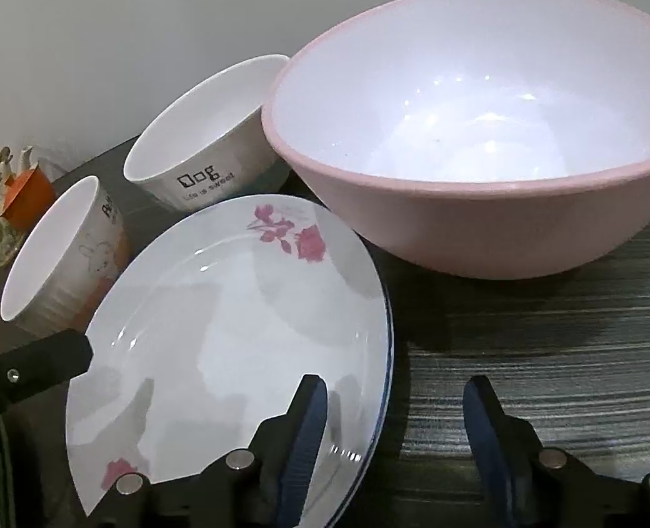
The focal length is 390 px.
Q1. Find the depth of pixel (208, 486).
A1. 6.9 cm

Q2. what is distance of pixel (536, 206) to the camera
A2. 6.5 cm

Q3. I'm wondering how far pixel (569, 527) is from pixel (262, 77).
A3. 26.1 cm

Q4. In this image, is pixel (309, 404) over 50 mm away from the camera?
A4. Yes

